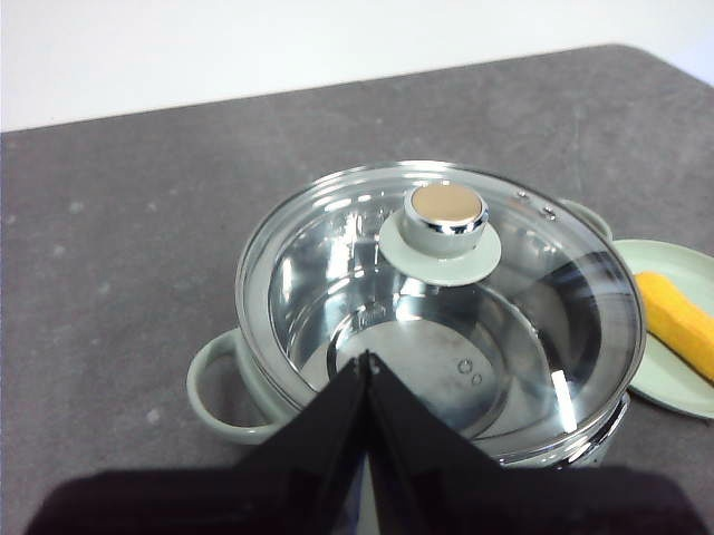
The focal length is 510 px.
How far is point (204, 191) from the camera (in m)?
0.590
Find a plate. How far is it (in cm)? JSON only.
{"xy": [665, 379], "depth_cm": 41.7}
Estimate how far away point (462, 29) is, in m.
0.816
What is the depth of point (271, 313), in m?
0.303
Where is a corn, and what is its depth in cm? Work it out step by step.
Pixel: (677, 322)
Edge pixels: (663, 341), (694, 305)
Size in pixels = √((694 − 663)² + (341 − 305)²) = 48 px
True size ≈ 3.9 cm
Distance = focal length × true size / size in pixels = 510 × 3.9 / 48 = 41.4 cm
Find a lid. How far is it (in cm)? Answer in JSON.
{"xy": [519, 350], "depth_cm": 36.6}
